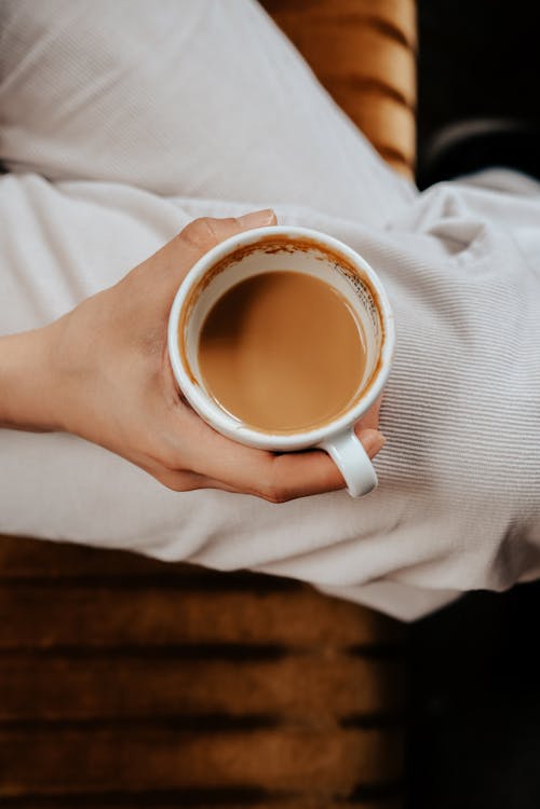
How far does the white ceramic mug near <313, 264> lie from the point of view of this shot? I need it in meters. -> The range from the camera to the white ceramic mug near <313, 264> is 0.366 m.
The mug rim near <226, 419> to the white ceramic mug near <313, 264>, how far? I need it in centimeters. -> The straight-line distance between the mug rim near <226, 419> and the white ceramic mug near <313, 264> is 7.6 cm.
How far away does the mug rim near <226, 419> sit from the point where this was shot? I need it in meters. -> The range from the camera to the mug rim near <226, 419> is 0.338 m.
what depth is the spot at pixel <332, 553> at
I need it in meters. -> The distance between the lens and the spot at pixel <332, 553> is 0.433 m.
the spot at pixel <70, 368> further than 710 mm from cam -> No
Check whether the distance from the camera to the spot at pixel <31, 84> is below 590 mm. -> Yes
